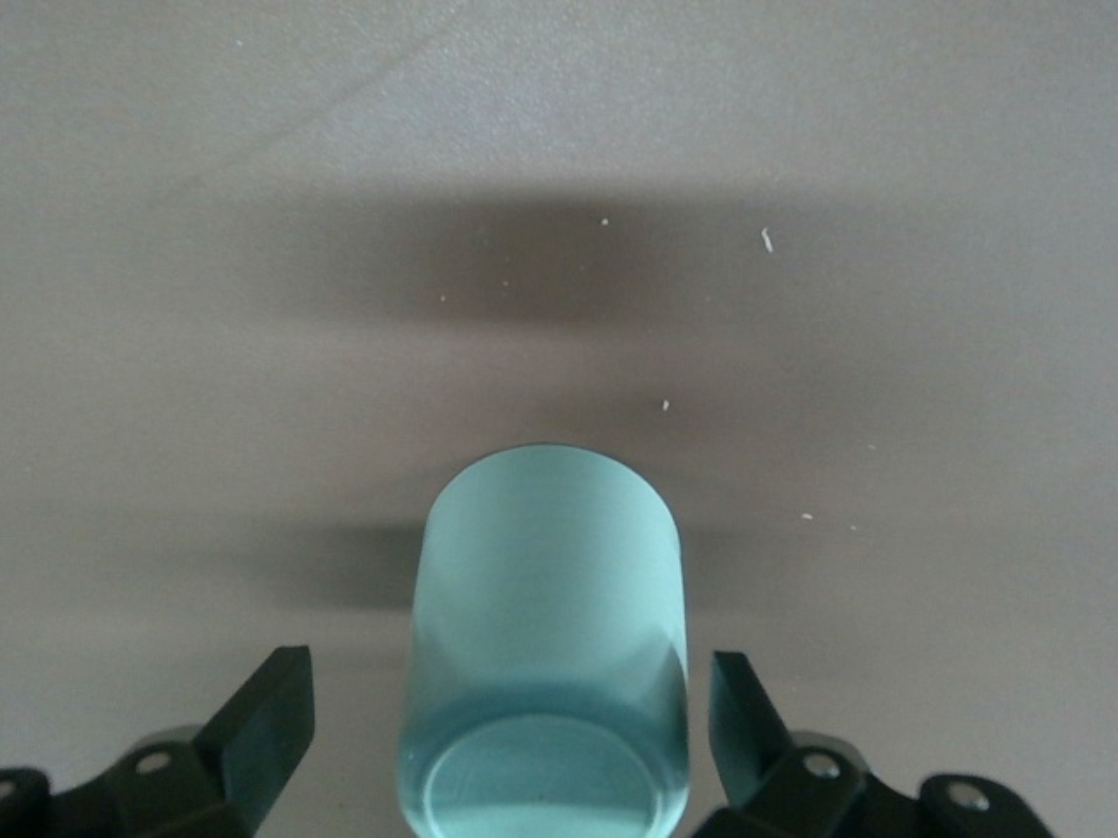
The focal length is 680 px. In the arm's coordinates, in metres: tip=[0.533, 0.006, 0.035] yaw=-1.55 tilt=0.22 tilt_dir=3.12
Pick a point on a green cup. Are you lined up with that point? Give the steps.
Green cup: at (545, 655)
Going straight down, the gripper lands at: (518, 667)
Gap right in the picture ~ 0.008 m
Gap up in the picture ~ 0.029 m
Picture right, in the arm's axes = (cos(yaw), sin(yaw)) = (cos(-1.55), sin(-1.55)) = (0.021, -1.000)
Picture up, in the arm's axes = (-sin(yaw), cos(yaw)) = (1.000, 0.021)
Move = gap right * picture right + gap up * picture up = 0.008 * (0.021, -1.000) + 0.029 * (1.000, 0.021) = (0.029, -0.007) m
New position = tip + move = (0.533, 0.006) + (0.029, -0.007) = (0.562, -0.001) m
Length of the move = sqrt(0.029**2 + (-0.007)**2) = 0.030 m
Lined up (within 0.02 m)? 0.030 >= 0.02, so no
